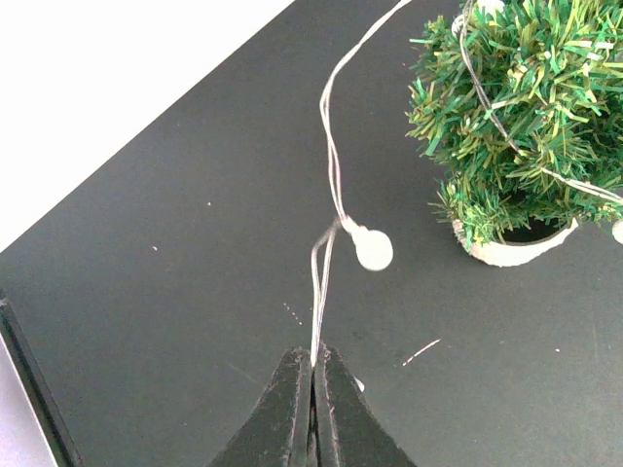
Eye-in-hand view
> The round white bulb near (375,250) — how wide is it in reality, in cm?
roughly 3.6 centimetres
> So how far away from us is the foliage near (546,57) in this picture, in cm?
roughly 14.1 centimetres
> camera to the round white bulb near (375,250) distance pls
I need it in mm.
roughly 395 millimetres
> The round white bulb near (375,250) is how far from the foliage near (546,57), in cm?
roughly 26.7 centimetres
